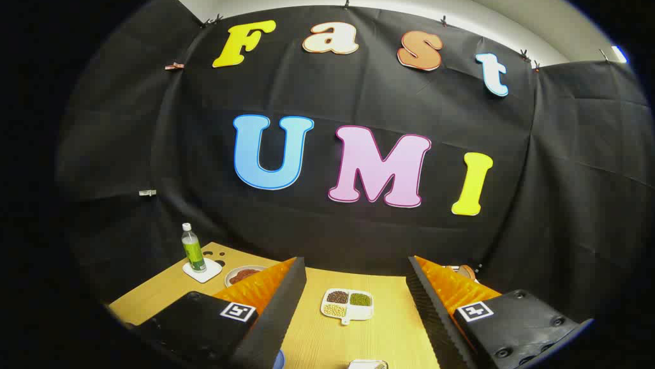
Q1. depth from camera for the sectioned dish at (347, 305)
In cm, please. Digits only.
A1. 53.8

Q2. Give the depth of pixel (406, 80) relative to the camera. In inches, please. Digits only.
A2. 23.8

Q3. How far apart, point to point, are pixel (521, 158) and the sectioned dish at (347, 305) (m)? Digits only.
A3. 0.936

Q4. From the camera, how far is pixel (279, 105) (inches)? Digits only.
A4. 27.1

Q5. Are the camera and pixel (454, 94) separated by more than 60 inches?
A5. Nope.

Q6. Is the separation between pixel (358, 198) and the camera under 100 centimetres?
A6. Yep.

